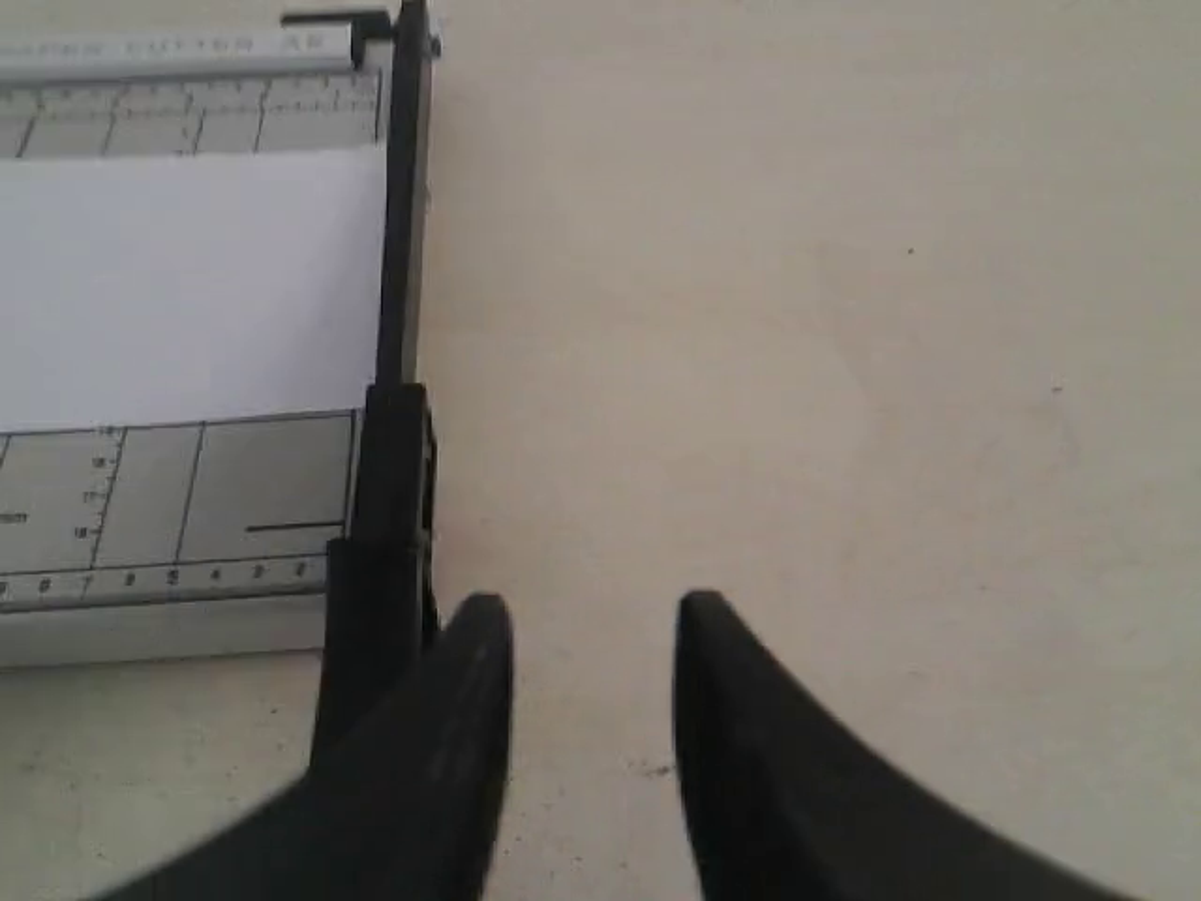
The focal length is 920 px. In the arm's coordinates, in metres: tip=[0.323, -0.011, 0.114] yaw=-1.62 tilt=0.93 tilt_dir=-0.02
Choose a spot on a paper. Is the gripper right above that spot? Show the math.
Paper: at (177, 290)
Where the gripper would land: (598, 817)
Gap right in the picture ≈ -0.123 m
Gap up in the picture ≈ 0.134 m
Picture right, in the arm's axes = (cos(yaw), sin(yaw)) = (cos(-1.62), sin(-1.62)) = (-0.049, -0.999)
Picture up, in the arm's axes = (-sin(yaw), cos(yaw)) = (0.999, -0.049)
Move = gap right × picture right + gap up × picture up = -0.123 × (-0.049, -0.999) + 0.134 × (0.999, -0.049) = (0.140, 0.116) m
Target = tip + move = (0.323, -0.011) + (0.140, 0.116) = (0.463, 0.105) m
Distance to move = √(0.140² + 0.116²) = 0.182 m
Lined up (within 0.02 m)? 0.182 ≥ 0.02, so no
